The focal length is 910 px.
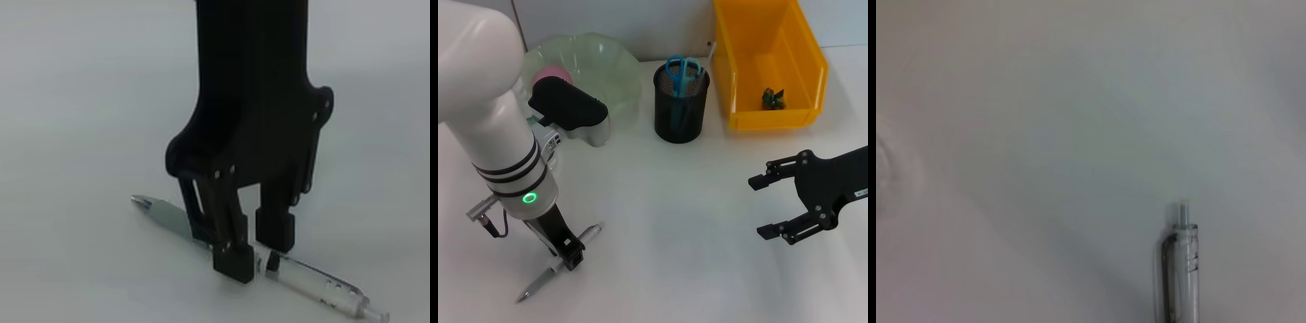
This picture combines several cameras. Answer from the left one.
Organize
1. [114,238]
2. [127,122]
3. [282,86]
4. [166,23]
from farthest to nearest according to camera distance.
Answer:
[166,23] → [127,122] → [114,238] → [282,86]

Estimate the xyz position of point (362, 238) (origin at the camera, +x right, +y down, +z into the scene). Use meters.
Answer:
(0.073, 0.038, 0.447)

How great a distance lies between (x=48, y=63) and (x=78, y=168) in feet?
0.427

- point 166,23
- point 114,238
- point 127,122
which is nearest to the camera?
point 114,238

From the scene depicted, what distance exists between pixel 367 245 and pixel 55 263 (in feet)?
0.498

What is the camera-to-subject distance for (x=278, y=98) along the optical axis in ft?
1.195

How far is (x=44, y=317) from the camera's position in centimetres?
40.9

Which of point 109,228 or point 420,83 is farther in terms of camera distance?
point 420,83

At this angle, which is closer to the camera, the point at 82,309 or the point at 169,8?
the point at 82,309

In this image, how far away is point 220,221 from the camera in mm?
383

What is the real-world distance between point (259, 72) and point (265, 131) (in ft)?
0.094

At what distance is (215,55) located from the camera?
35.4cm

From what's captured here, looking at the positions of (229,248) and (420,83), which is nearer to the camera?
(229,248)

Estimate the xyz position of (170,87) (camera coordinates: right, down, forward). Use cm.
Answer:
(-2.8, -4.7, 57.9)

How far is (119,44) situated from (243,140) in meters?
0.290

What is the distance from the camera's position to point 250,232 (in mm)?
448

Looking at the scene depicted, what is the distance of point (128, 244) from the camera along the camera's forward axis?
0.449 meters

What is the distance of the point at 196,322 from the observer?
0.403 m

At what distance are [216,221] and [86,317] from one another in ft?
0.257

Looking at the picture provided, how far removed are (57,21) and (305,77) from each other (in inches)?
13.23

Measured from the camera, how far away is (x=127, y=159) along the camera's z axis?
513 millimetres

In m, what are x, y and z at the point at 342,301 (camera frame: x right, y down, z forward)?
(0.057, 0.063, 0.407)

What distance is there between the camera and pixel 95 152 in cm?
52.0
